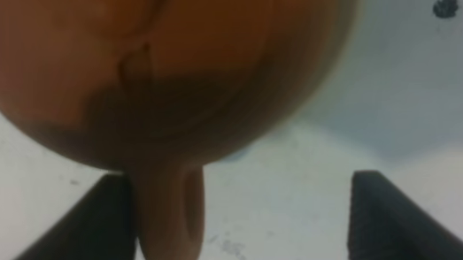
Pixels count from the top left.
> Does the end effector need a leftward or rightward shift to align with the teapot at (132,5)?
left
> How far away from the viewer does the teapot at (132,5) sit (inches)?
3.7 in
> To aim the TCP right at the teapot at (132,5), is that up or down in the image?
up
